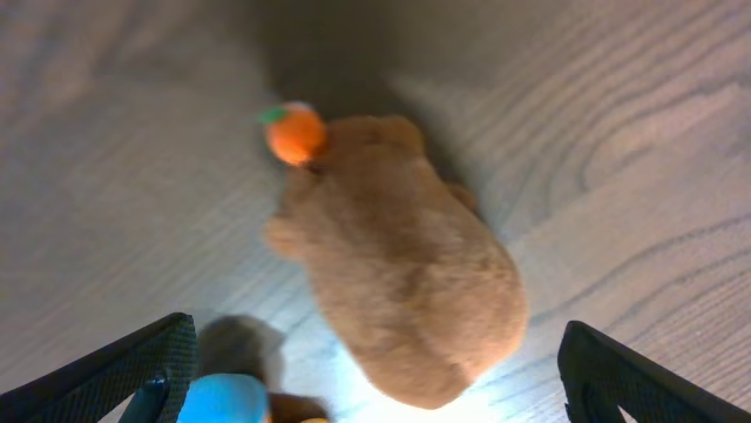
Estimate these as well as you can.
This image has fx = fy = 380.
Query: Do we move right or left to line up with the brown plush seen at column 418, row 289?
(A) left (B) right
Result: B
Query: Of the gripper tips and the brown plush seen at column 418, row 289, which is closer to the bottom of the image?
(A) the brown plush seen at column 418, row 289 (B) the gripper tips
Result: B
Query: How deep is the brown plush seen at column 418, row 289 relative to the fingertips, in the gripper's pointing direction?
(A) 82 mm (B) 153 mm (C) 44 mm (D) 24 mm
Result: D
